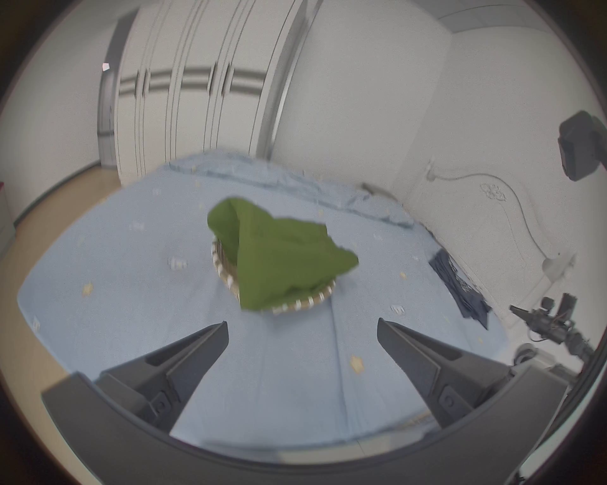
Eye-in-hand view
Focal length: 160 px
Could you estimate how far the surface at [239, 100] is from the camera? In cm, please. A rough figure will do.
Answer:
93 cm
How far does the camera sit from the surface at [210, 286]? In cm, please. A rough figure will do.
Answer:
31 cm
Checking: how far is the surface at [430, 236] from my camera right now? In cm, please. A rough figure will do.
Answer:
109 cm
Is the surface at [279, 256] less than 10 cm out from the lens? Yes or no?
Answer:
no
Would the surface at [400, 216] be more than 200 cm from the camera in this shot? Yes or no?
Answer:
no
